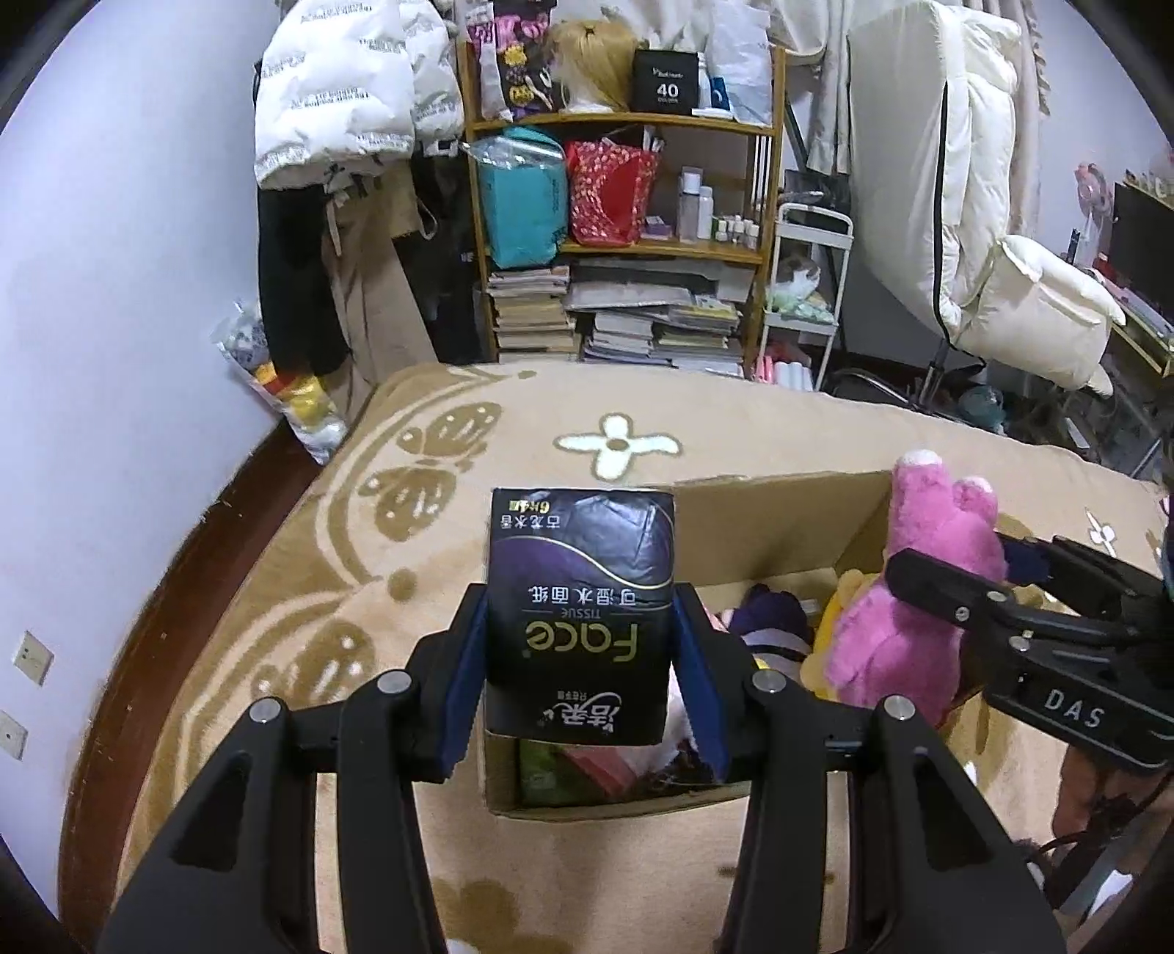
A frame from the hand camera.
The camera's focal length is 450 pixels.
1. Camera-frame coordinates of the purple toy (x right, y down, z forward), in inches?
[4.6, 3.3, 9.7]
2. how far is the dark tissue pack from the camera along each axis (x right, y down, z forward)? give three numbers in inches.
[0.0, 1.0, 4.1]
3. The camera defines the axes x right, y down, z forward. What's the position of the white cart relative to it in inches?
[22.4, -18.1, 38.0]
